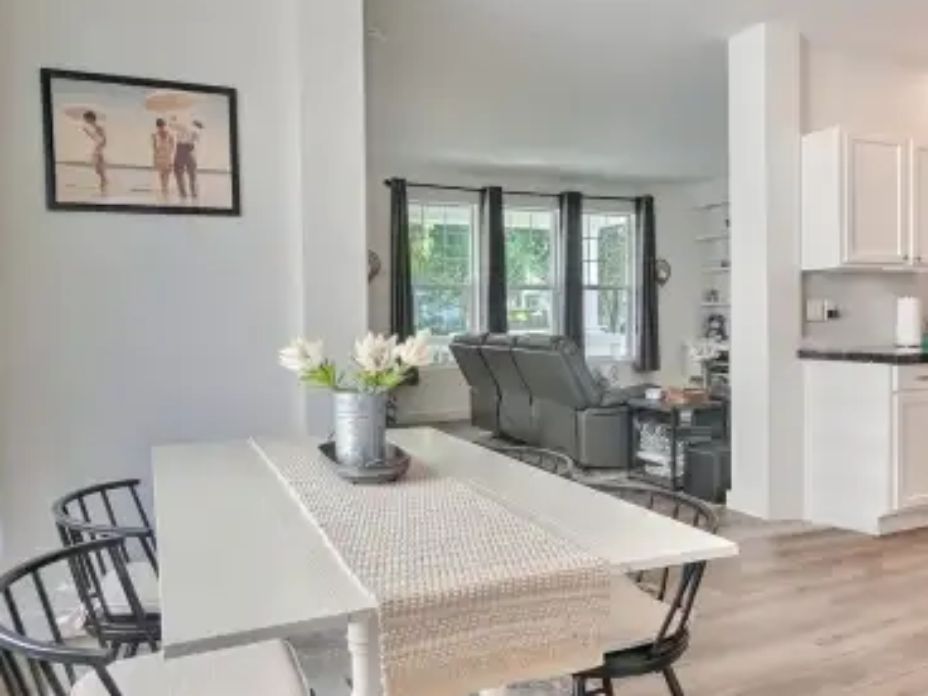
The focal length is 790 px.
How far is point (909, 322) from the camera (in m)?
4.492
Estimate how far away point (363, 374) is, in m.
1.988
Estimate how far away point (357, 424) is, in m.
2.000
